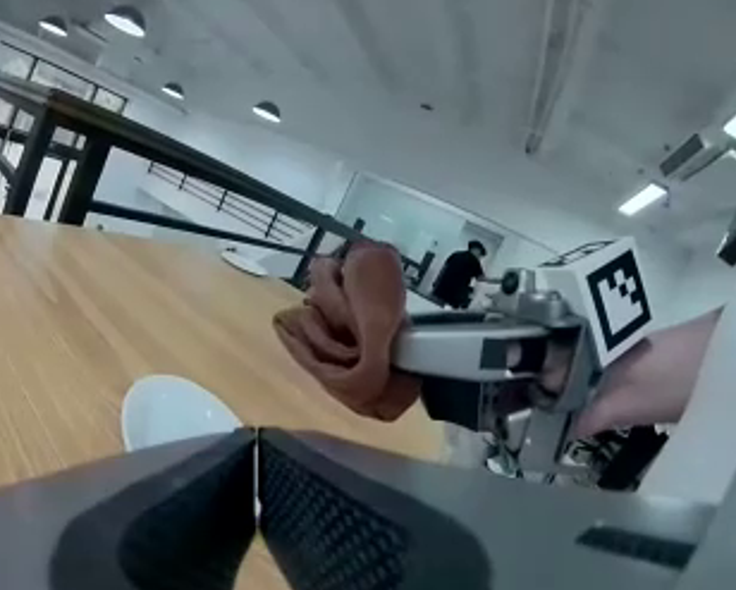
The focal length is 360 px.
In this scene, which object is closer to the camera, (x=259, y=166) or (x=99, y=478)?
(x=99, y=478)

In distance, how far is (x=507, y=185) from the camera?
559.3 cm

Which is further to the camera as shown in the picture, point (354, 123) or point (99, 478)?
point (354, 123)

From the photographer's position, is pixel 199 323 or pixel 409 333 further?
pixel 199 323

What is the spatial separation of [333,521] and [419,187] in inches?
235.95

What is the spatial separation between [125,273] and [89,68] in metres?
6.482

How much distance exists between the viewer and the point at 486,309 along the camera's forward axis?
0.296 m

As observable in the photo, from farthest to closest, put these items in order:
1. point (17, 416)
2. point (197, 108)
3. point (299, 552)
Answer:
point (197, 108)
point (17, 416)
point (299, 552)

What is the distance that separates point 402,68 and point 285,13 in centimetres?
175.7

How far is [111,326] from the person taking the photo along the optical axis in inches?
14.27

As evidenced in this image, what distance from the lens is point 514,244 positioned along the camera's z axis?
5731mm

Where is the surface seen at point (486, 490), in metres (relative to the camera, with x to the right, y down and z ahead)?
(0.026, 0.040, 0.074)

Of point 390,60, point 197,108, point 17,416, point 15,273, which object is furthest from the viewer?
point 197,108

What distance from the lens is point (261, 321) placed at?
0.677 metres

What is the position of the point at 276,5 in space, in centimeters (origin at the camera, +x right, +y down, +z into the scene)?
(-92.7, -363.5, 359.7)

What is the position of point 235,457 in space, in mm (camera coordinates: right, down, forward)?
(-36, 49, 98)

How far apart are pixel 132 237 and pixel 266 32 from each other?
5.092m

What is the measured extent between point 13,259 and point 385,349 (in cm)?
50.2

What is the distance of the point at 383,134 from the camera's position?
5.690m

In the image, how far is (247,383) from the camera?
0.443 metres

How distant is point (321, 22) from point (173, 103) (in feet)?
9.899

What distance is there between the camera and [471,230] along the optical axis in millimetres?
5859

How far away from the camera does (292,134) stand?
5.702 meters
